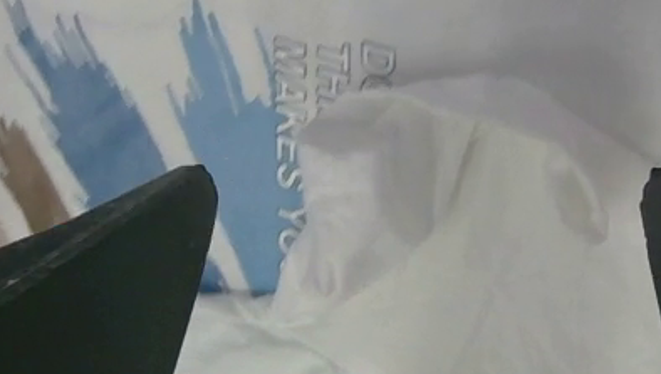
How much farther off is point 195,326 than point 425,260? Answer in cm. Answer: The gap is 4.7 cm.
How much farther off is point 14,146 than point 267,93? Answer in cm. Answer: The gap is 5.0 cm.
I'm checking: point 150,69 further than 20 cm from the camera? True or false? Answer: true
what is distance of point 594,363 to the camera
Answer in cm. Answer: That's 26.1 cm.
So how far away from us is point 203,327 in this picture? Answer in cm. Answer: Looks like 31.7 cm.
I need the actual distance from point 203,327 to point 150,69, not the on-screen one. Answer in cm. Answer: They're about 10.9 cm apart.
